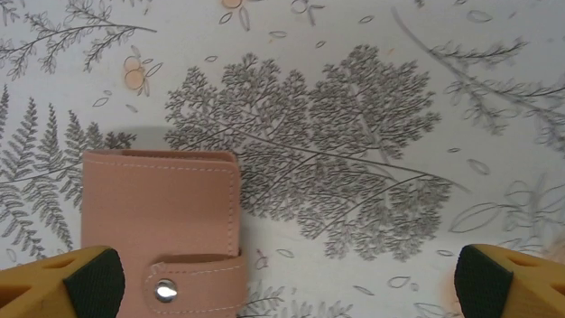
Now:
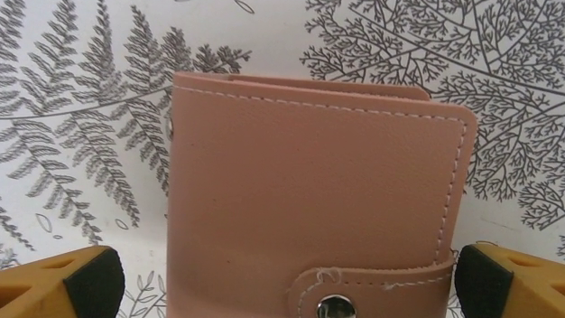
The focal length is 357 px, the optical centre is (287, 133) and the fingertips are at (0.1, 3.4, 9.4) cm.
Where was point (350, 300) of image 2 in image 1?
[173, 283]
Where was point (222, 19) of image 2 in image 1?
[119, 116]
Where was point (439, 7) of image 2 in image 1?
[237, 104]
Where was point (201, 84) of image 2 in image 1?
[97, 157]
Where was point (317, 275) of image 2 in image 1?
[151, 267]
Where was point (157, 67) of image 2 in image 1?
[83, 146]
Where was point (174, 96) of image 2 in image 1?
[84, 165]
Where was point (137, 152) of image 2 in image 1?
[71, 201]
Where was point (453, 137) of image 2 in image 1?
[226, 181]
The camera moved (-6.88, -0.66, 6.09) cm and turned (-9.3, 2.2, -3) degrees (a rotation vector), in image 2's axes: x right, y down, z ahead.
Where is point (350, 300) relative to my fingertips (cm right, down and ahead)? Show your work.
In image 1: (173, 283)
Lens distortion: small
With the camera's turn undone = (173, 283) rotated by (9.3, -2.2, 3) degrees = (158, 214)
Parallax in x = 158 - 350 = -192 px
Pixels from centre = 158 - 287 = -129 px
Depth = (focal length · move right - pixels from centre · move ahead) / parallax = (357 · (-6.88) - (-129) · 6.09) / (-192) = (-2456.16 - (-785.61)) / (-192) = -1670.55 / (-192) = 8.7 cm
Right of the camera = (x - centre x) · depth / focal length = (350 - 287) · 8.7 / 357 = 1.5 cm
Down from the camera = (y - centre y) · depth / focal length = (300 - 133) · 8.7 / 357 = 4.1 cm
From the fingertips = (right, down, depth) - fingertips = (1.5, 4.1, 8.7) - (0.1, 3.4, 9.4) = (1.4, 0.7, -0.7) cm
Is that point where the fingertips would close? yes
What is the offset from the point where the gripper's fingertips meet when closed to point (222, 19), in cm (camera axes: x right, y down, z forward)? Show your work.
In image 1: (119, 116)
Lens distortion: small
With the camera's turn undone = (119, 116) rotated by (9.3, -2.2, 3) degrees = (100, 46)
Parallax in x = 100 - 222 = -122 px
Pixels from centre = 100 - 287 = -187 px
Depth = (focal length · move right - pixels from centre · move ahead) / parallax = (357 · (-6.88) - (-187) · 6.09) / (-122) = (-2456.16 - (-1138.83)) / (-122) = -1317.33 / (-122) = 10.8 cm
Right of the camera = (x - centre x) · depth / focal length = (222 - 287) · 10.8 / 357 = -2.0 cm
Down from the camera = (y - centre y) · depth / focal length = (19 - 133) · 10.8 / 357 = -3.4 cm
From the fingertips = (right, down, depth) - fingertips = (-2.0, -3.4, 10.8) - (0.1, 3.4, 9.4) = (-2.1, -6.8, 1.4) cm
Is that point where the fingertips would close? no
